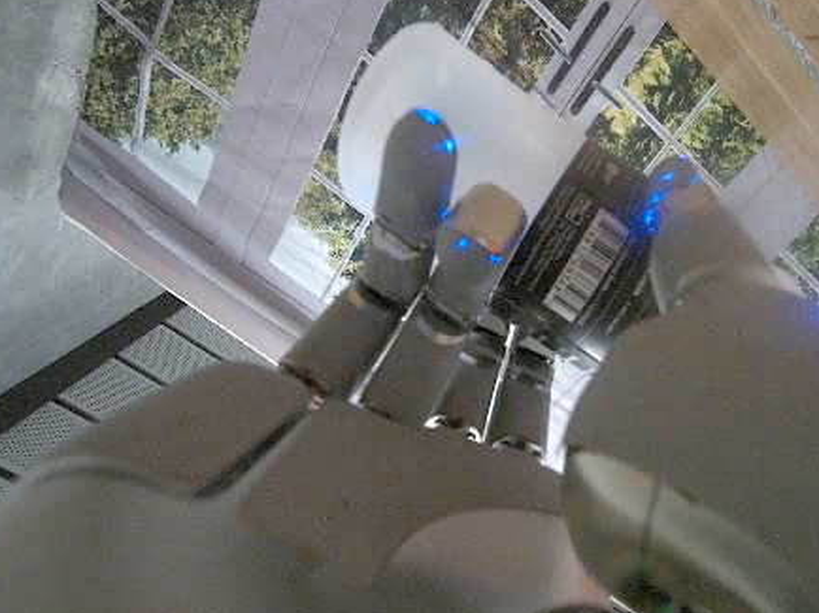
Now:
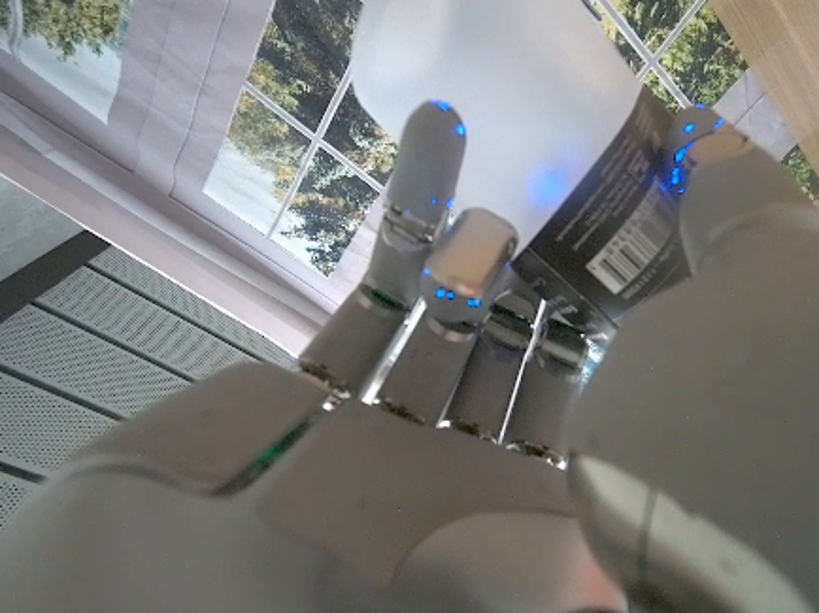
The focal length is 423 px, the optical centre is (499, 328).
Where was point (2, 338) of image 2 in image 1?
[88, 387]
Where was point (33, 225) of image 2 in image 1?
[125, 288]
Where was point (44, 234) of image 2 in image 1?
[133, 296]
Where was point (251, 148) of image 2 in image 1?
[313, 223]
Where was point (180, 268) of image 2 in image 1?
[243, 327]
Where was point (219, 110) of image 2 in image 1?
[289, 192]
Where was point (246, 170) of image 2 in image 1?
[306, 242]
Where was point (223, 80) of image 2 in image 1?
[294, 168]
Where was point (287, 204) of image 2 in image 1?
[340, 271]
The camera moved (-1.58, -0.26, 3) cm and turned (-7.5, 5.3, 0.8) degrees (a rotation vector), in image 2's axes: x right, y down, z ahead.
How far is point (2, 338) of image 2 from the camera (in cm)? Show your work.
In image 1: (88, 387)
Lens distortion: small
Corrected for the turn = (88, 387) rotated by (7.5, -5.3, -0.8) degrees = (10, 341)
Shift in x = 10 − 2 = 8 px, too small to triangulate
Depth by eye ≈ 110.2 cm
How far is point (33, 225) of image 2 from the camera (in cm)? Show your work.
In image 1: (125, 288)
Lens distortion: small
Corrected for the turn = (125, 288) rotated by (7.5, -5.3, -0.8) degrees = (38, 231)
Shift in y = 231 − 225 = 6 px, too small to triangulate
Depth by eye ≈ 113.4 cm
